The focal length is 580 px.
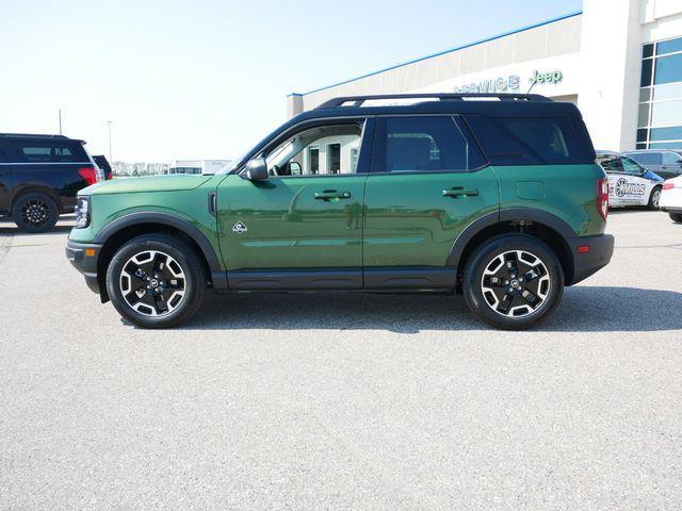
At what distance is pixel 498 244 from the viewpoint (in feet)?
15.7

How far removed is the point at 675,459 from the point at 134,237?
13.7 ft

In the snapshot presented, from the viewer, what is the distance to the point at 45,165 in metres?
12.8

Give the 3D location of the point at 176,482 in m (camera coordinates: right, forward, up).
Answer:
(-0.72, 2.52, -0.99)

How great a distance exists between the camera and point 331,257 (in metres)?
4.84

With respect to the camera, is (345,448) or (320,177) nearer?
(345,448)

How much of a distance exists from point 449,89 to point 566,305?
30309 millimetres

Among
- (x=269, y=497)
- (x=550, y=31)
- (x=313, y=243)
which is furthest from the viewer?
(x=550, y=31)

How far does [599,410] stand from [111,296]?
12.6 feet

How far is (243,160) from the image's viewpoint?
493 cm

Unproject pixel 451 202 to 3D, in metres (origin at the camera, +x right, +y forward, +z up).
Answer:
(0.90, 4.76, 0.43)

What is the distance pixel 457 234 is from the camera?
15.7 ft

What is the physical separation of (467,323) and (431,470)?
263cm

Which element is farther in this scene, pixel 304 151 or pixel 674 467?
pixel 304 151

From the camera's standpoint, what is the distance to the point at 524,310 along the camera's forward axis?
190 inches

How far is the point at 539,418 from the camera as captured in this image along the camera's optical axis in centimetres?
312

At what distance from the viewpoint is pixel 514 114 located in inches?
193

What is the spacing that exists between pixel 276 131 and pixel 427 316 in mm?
2140

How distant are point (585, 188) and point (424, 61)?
3307 cm

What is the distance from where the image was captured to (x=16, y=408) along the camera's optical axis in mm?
3348

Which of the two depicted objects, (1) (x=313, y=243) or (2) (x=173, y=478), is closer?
(2) (x=173, y=478)

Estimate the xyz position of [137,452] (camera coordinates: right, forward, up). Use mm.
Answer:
(-978, 2793, -952)

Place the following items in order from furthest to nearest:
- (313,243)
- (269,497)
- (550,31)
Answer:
(550,31)
(313,243)
(269,497)
